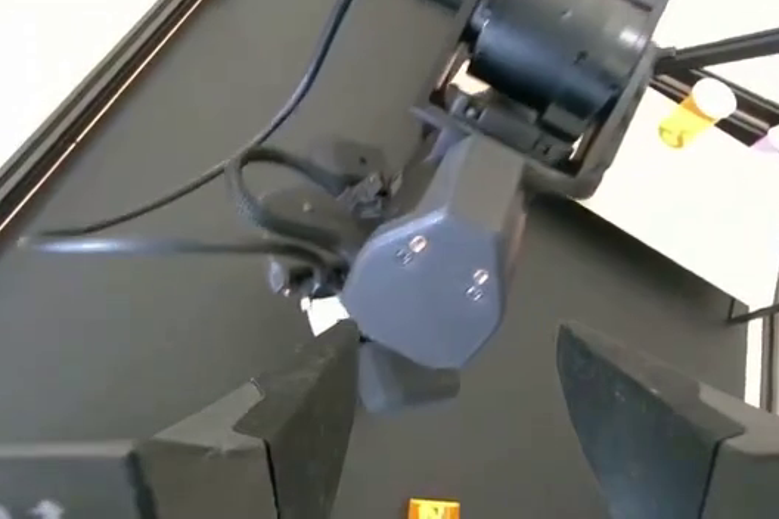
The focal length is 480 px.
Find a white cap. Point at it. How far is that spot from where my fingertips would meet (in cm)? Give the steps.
Where the fingertips would meet: at (461, 341), depth ≈ 11.0 cm
White cap: at (713, 96), depth ≈ 48.5 cm
Forward = object depth - fingertip depth = 48.5 - 11.0 = 37.5 cm
Right of the fingertips ≈ 29.3 cm
Down from the fingertips ≈ -18.4 cm
Distance = √(forward² + right² + down²) = √(37.5² + 29.3² + (-18.4)²) = 51.0 cm
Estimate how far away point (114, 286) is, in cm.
39.7
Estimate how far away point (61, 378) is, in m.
0.36
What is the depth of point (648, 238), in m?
0.48
